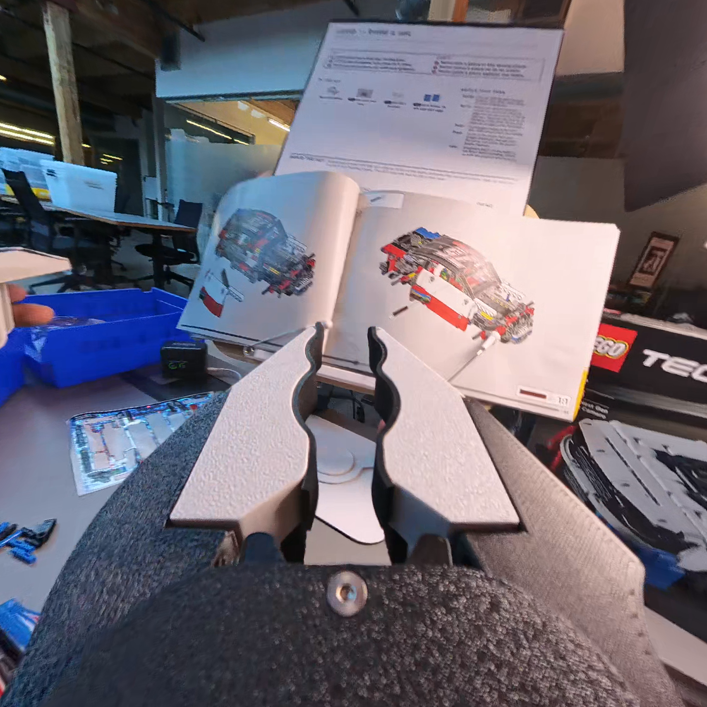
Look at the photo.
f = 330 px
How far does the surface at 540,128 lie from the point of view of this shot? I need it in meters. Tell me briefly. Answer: Somewhere near 0.365 metres.
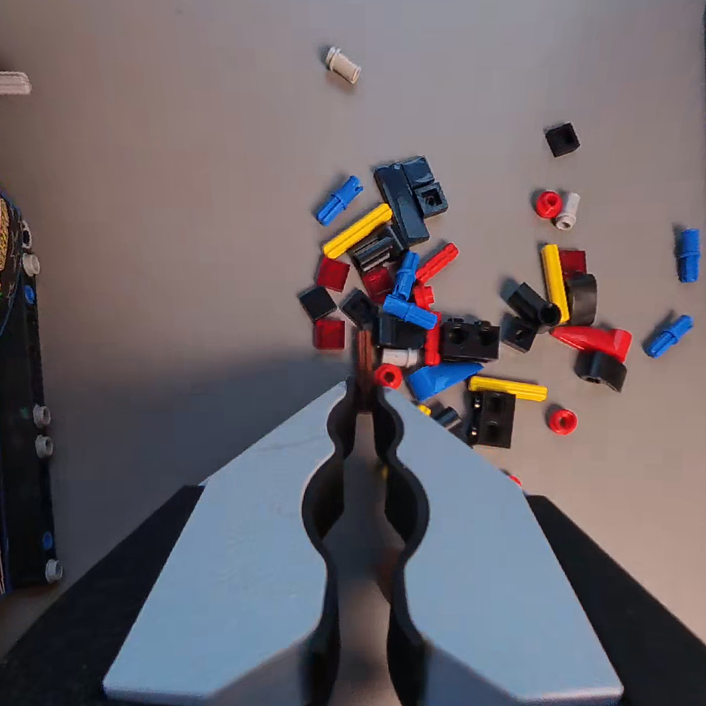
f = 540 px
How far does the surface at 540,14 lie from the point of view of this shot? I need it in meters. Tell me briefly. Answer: Somewhere near 0.186 metres.
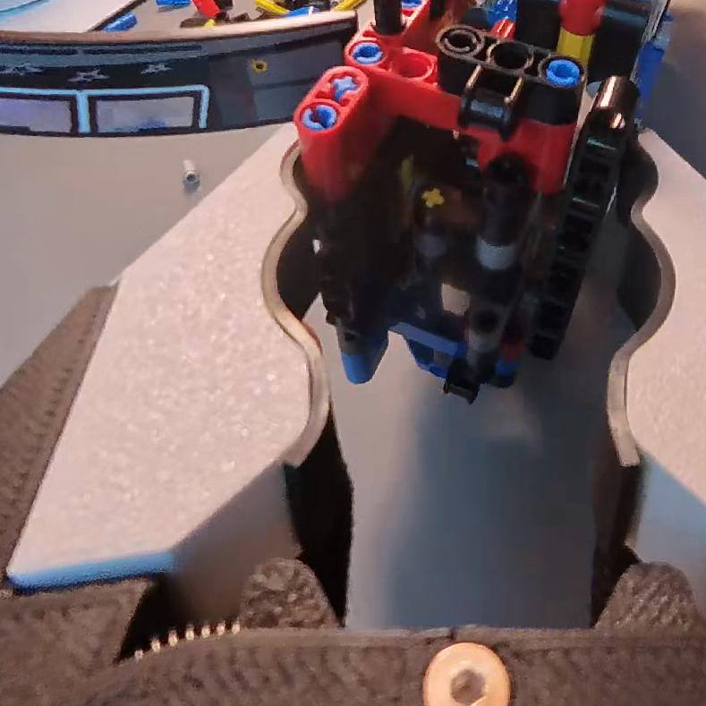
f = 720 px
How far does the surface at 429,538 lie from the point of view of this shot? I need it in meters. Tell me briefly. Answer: Somewhere near 0.190 metres.
